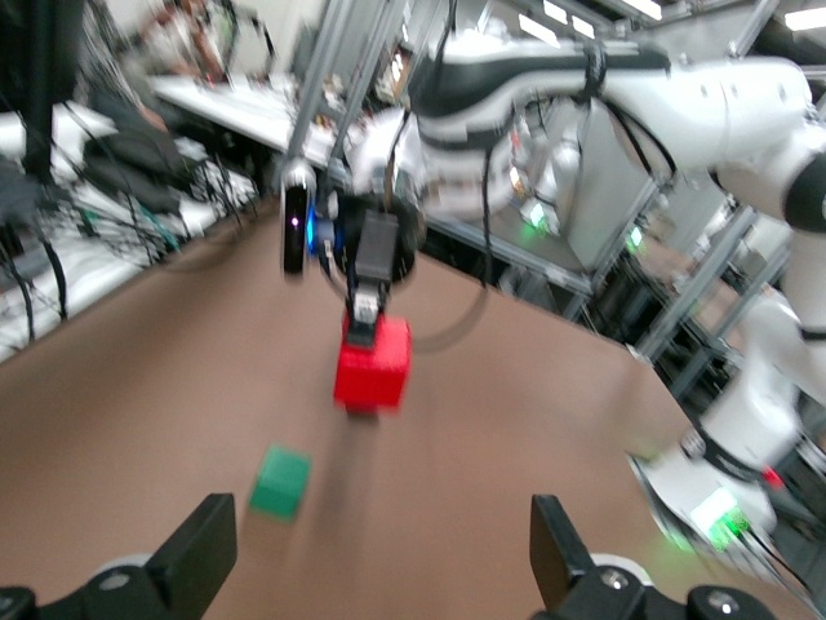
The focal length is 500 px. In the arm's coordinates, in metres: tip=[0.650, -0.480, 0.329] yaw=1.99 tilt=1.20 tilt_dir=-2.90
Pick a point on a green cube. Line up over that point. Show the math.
Green cube: at (285, 470)
Going straight down, the gripper lands: below the picture
Offset right in the picture ≈ -0.015 m
Offset up in the picture ≈ 0.278 m
Picture right, in the arm's axes = (cos(yaw), sin(yaw)) = (cos(1.99), sin(1.99)) = (-0.407, 0.913)
Picture up, in the arm's axes = (-sin(yaw), cos(yaw)) = (-0.913, -0.407)
Move = offset right · picture right + offset up · picture up = -0.015 · (-0.407, 0.913) + 0.278 · (-0.913, -0.407) = (-0.248, -0.127) m
Goal = tip + move = (0.650, -0.480) + (-0.248, -0.127) = (0.402, -0.607) m
Distance to move = √((-0.248)² + (-0.127)²) = 0.279 m
Lined up to begin with (within 0.02 m)? 0.279 ≥ 0.02, so no
